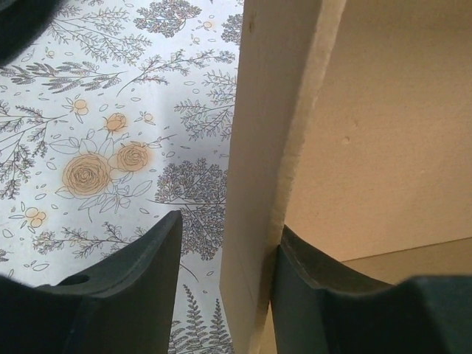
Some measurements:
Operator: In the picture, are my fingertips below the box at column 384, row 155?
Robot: Yes
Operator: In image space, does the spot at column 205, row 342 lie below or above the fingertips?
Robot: Below
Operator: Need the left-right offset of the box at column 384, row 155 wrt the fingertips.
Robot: Right by 4 inches
